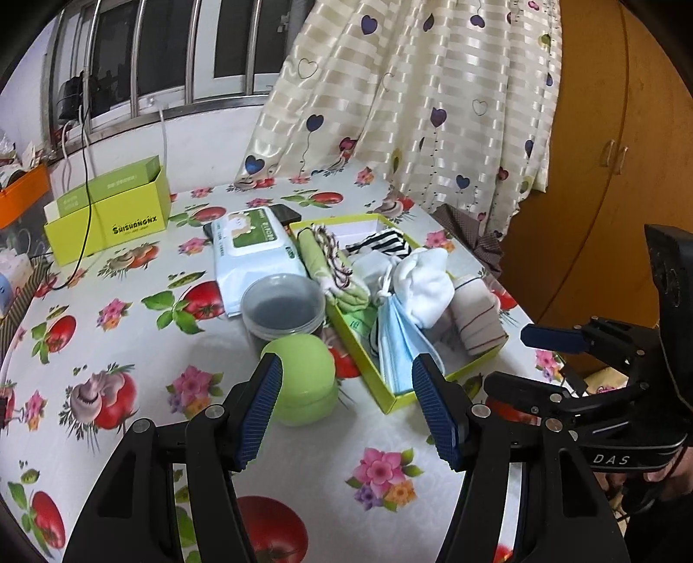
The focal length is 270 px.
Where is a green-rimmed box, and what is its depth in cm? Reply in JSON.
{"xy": [350, 229], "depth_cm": 41.2}
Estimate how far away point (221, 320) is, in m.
0.264
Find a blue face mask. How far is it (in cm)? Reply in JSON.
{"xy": [398, 341], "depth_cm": 20.9}
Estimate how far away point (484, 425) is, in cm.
6.6
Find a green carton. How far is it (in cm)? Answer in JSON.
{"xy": [140, 173], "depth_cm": 31.3}
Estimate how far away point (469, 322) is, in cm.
23.1
